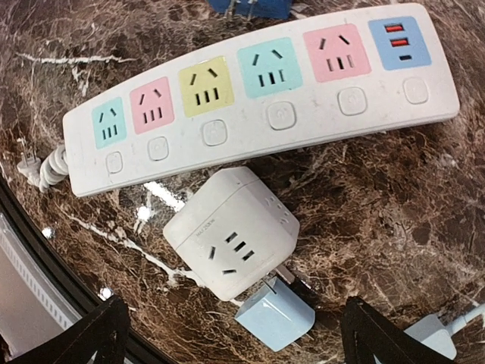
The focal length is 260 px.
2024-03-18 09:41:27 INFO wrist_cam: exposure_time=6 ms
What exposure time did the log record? 6 ms
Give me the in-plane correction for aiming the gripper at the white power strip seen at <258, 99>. 13 millimeters right and 68 millimeters up
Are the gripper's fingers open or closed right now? The gripper is open, with its two dark fingers spread apart.
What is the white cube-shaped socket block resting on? It is resting on the brown marbled surface.
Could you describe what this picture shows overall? A long white power strip with pastel-coloured socket panels lies on a dark brown marbled surface. Near it are a white cube-shaped socket block and a small pale blue block, with part of another pale item at the lower right. Dark gripper fingers reach in from the bottom edge.
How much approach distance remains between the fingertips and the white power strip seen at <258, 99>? 91 millimeters
